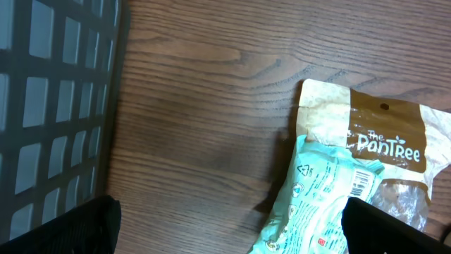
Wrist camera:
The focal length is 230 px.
Prompt: In which direction and by how much should the end effector translate sideways to align with the PanTree pouch @ (392, 130)? [centimetres]
Response: Right by 14.4 cm

Prompt: Does the TCP fall short of the teal packet @ (328, 177) after 3.3 cm along its heading?
Response: Yep

Prompt: lateral offset of the teal packet @ (328, 177) from the gripper fingers? [centimetres]
Response: Right by 8.1 cm

Prompt: What advance is still needed to bring the fingertips level with the PanTree pouch @ (392, 130)? [centimetres]
Response: 10.4 cm

